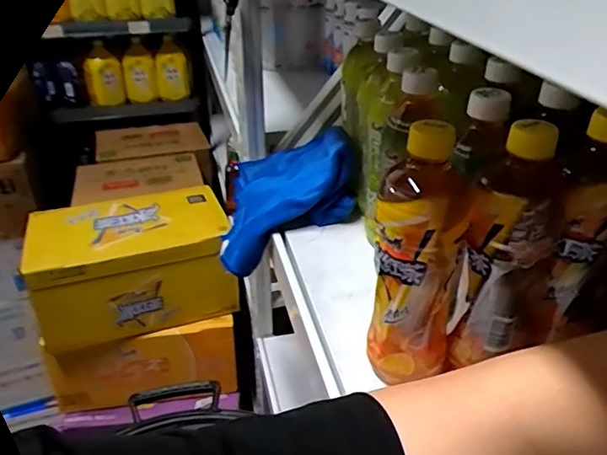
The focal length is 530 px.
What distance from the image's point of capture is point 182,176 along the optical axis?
4.508 feet

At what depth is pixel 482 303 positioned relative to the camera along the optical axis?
411mm

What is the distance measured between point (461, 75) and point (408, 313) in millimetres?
267

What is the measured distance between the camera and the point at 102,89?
158.5 cm

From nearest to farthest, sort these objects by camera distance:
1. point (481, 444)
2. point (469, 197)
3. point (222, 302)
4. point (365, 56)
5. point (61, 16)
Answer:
point (481, 444) → point (469, 197) → point (365, 56) → point (222, 302) → point (61, 16)

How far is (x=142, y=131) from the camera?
5.060 feet

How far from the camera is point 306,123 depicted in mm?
862

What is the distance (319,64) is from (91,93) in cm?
75.1

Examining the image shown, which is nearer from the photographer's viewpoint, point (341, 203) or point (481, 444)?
point (481, 444)

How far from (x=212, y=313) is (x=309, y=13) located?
2.258ft

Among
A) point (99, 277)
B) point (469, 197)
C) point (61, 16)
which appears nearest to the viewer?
point (469, 197)

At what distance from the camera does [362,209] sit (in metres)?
0.657

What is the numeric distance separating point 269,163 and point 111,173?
714 millimetres

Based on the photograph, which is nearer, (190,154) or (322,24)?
(322,24)

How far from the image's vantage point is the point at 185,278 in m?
1.087

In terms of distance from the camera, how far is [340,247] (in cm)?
63.2

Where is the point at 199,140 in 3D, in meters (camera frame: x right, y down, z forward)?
(-0.288, -0.241, 1.477)

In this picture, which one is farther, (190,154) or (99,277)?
(190,154)

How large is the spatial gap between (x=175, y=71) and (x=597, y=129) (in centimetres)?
141.6

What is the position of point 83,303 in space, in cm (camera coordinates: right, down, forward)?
(-42.8, 14.8, 103.8)

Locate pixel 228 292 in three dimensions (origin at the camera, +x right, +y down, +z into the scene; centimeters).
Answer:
(-15.9, 13.9, 113.8)

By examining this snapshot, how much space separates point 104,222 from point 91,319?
0.202 meters

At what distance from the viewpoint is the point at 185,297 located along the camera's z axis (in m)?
1.114
